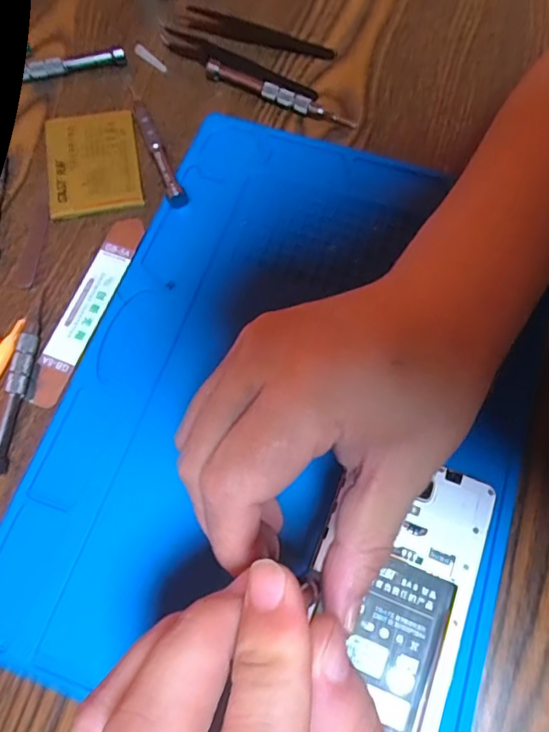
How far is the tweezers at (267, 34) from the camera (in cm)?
35.5
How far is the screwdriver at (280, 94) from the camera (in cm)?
33.7
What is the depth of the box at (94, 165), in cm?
32.3
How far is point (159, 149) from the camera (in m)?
0.317
